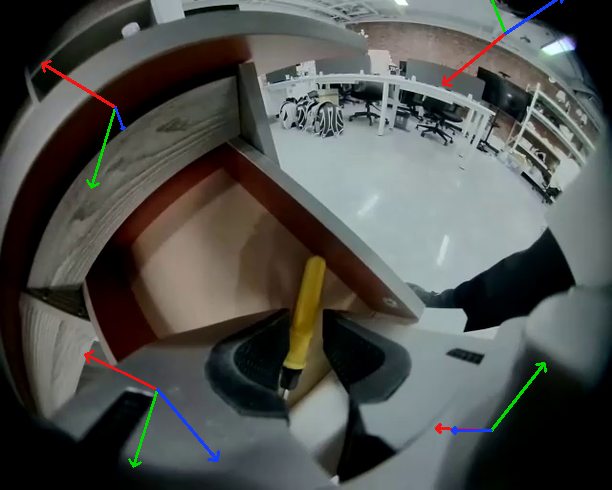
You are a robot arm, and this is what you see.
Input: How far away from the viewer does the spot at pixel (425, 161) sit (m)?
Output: 1.25
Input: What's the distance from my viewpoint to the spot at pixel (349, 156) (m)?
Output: 1.36
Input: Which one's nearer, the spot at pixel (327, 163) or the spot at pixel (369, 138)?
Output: spot at pixel (327, 163)
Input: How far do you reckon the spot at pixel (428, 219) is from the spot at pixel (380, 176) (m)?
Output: 0.56
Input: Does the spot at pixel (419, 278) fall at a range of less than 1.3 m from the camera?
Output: Yes.
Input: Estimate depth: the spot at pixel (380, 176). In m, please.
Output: 1.14
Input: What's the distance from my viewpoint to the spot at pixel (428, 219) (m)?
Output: 0.87
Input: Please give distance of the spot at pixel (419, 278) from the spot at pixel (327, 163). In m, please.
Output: 1.27
